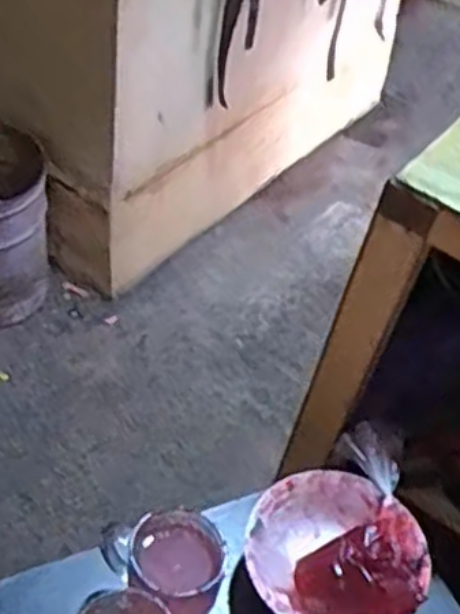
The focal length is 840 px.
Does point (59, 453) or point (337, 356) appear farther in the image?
point (59, 453)

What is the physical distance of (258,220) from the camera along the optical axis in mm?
2294

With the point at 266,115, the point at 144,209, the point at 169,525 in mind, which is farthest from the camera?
the point at 266,115

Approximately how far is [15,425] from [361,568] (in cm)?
122.7

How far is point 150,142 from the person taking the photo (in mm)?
1832

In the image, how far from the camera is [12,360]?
6.224 ft

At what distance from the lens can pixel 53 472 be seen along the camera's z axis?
1718mm

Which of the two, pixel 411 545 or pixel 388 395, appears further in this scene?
pixel 388 395

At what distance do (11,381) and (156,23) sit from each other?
2.668 ft

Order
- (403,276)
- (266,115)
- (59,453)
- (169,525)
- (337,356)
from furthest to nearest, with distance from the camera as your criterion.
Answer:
(266,115) → (59,453) → (337,356) → (403,276) → (169,525)

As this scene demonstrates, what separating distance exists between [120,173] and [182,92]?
21.6 cm

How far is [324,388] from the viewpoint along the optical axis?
0.848 metres

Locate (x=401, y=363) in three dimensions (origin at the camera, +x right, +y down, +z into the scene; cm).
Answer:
(16.9, 5.8, 85.5)

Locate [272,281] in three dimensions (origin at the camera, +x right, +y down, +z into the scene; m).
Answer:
(0.102, -0.060, 2.137)

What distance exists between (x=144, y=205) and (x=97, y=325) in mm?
301

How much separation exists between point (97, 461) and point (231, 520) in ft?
3.306

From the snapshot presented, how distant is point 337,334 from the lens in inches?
31.77

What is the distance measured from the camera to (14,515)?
162.2 centimetres

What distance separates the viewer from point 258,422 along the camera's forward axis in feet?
6.017

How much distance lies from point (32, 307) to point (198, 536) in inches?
53.99

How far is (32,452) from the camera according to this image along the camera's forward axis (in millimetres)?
1750

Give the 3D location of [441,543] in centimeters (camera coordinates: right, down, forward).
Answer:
(24.0, 27.1, 97.0)
